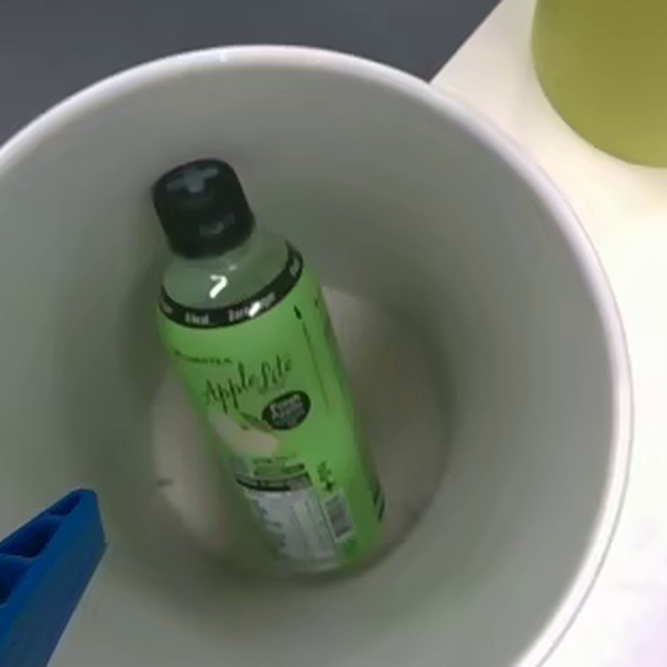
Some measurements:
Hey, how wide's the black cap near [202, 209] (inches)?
1.2

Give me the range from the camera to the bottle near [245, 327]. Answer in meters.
0.302

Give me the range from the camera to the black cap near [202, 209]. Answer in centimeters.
29.0

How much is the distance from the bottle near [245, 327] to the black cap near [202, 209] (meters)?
0.045

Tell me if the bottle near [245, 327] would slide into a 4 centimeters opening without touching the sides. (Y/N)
N

